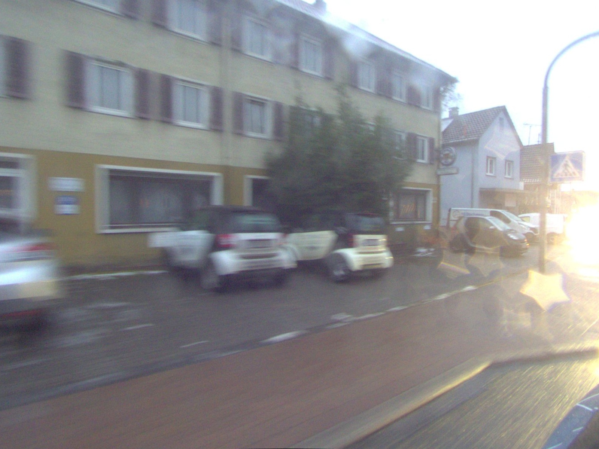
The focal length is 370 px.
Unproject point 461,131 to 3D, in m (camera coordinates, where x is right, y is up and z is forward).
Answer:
(11.25, 6.24, 26.17)

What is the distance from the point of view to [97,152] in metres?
8.73

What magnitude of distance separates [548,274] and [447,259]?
3053 millimetres

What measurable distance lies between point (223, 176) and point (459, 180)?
20.2m

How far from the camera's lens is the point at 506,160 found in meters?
27.2

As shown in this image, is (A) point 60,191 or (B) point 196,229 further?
(A) point 60,191

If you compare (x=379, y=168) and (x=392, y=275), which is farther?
(x=379, y=168)

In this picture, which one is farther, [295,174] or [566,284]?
[295,174]

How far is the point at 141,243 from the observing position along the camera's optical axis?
31.1 feet

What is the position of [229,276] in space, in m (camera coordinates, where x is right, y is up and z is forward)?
(-1.19, -0.86, 6.31)

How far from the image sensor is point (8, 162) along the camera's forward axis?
798cm

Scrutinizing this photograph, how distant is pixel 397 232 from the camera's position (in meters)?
16.5

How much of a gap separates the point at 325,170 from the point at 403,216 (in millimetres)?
7072

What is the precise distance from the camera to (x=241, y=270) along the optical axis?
6520mm

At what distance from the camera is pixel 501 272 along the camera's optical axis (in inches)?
403

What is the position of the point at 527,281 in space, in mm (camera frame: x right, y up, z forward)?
(5174, -1252, 8595)

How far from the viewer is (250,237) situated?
6722 millimetres

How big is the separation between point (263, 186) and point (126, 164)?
4349mm

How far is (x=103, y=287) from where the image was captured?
6658 mm

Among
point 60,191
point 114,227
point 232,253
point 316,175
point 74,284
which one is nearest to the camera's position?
point 232,253

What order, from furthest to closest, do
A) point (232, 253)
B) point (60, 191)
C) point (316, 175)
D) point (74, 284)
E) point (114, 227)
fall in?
1. point (316, 175)
2. point (114, 227)
3. point (60, 191)
4. point (74, 284)
5. point (232, 253)

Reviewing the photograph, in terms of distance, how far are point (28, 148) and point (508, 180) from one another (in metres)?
28.7

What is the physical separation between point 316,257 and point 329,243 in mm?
538
